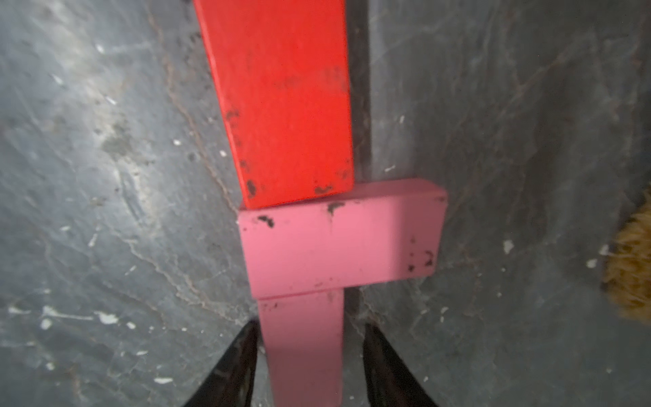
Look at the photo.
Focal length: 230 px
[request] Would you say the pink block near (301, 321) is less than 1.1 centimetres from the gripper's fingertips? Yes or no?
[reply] no
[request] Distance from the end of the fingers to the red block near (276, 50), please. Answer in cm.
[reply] 9.4 centimetres
